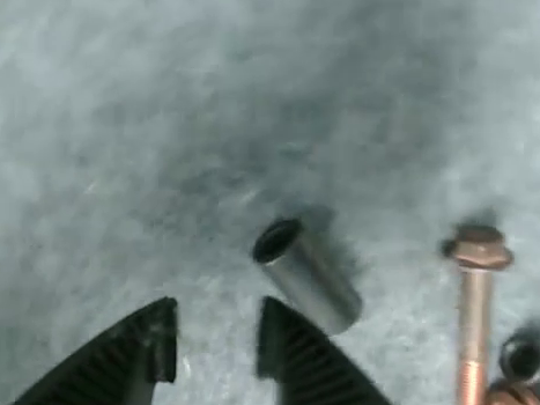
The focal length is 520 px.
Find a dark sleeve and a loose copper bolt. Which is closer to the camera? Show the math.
Dark sleeve: at (307, 274), depth ≈ 14.9 cm
Loose copper bolt: at (474, 314), depth ≈ 17.7 cm
Comparison: 14.9 < 17.7
Closer: dark sleeve
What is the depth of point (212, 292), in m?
0.156
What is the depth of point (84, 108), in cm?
13.6
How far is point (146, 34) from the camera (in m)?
0.136
